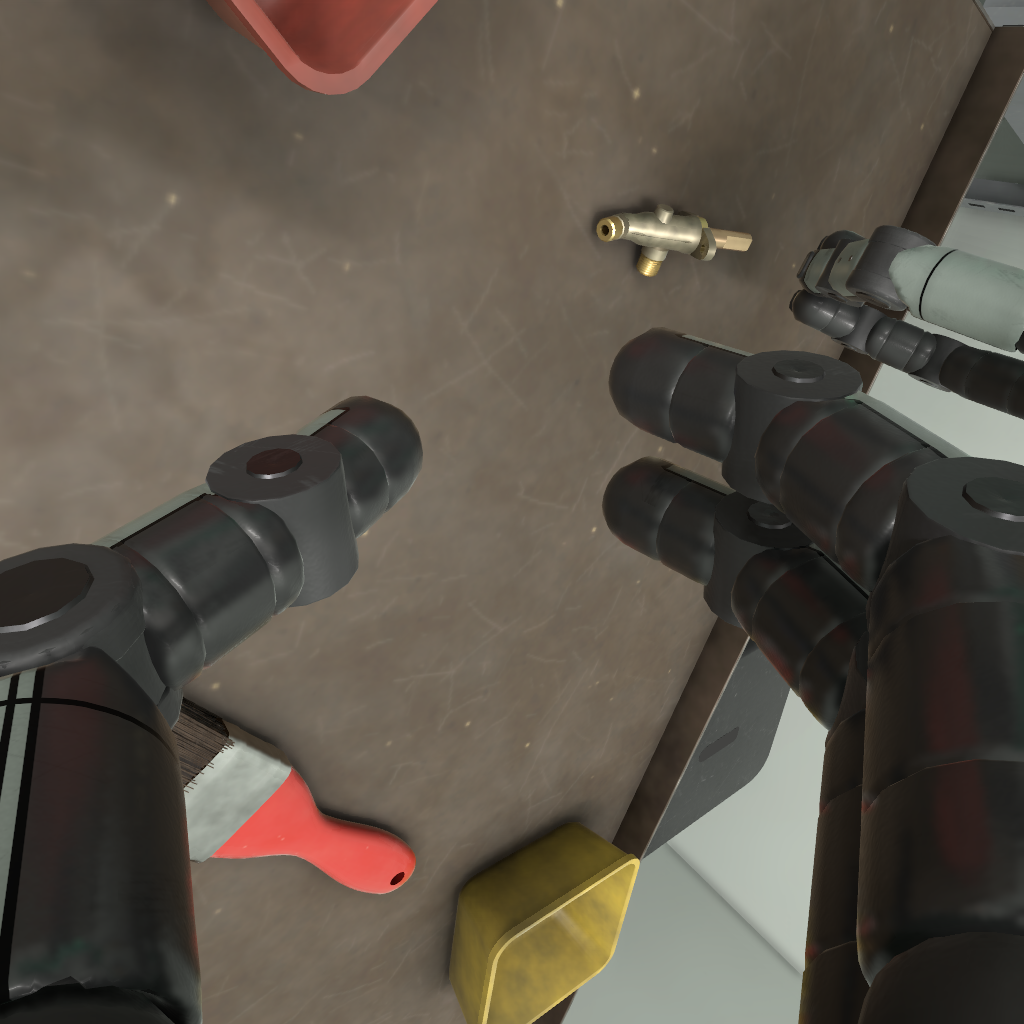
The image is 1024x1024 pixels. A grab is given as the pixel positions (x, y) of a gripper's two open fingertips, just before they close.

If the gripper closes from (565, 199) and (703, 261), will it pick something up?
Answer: Yes

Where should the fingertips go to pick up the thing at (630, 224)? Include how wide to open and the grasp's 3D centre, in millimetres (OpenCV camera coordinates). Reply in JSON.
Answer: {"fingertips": [[646, 176], [678, 265]], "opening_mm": 44, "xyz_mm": [61, -117, 308]}

